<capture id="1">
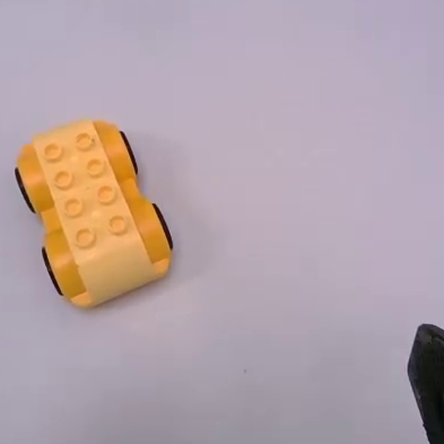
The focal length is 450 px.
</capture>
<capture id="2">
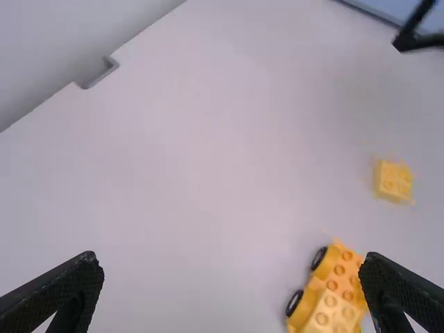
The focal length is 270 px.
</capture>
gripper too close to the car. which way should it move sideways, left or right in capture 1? right
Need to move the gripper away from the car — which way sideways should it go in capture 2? left
